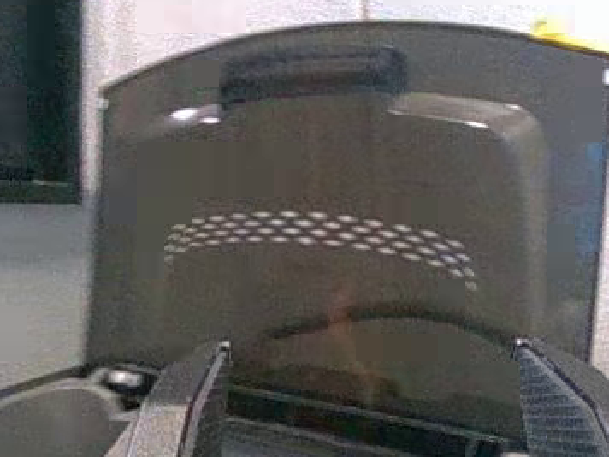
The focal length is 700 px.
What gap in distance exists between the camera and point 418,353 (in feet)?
1.475

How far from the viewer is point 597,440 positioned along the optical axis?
0.080 meters

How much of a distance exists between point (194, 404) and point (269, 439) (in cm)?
40.6

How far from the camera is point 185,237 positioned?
54.0 cm

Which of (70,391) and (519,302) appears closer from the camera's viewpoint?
(519,302)

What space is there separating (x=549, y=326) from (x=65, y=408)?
0.368 m

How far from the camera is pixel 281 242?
0.500m

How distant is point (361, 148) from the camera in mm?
469

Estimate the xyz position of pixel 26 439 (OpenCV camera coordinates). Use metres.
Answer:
(-0.213, 0.161, 0.516)

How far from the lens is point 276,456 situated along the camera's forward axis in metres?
0.463

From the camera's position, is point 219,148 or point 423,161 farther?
point 219,148

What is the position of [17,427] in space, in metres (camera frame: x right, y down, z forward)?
(-0.218, 0.151, 0.514)

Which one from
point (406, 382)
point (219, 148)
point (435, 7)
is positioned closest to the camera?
point (406, 382)

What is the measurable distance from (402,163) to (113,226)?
0.839 feet

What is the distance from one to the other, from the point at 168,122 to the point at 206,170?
0.053 metres

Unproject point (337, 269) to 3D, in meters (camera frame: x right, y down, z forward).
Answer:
(0.023, 0.029, 0.479)

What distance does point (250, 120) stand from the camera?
51.0 cm

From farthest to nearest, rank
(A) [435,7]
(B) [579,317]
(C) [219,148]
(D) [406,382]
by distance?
(A) [435,7] → (C) [219,148] → (D) [406,382] → (B) [579,317]

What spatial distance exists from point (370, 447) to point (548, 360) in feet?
1.210

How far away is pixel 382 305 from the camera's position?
0.462 meters

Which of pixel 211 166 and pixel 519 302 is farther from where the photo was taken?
pixel 211 166

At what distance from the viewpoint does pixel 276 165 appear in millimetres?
501

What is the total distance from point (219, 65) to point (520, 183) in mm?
235
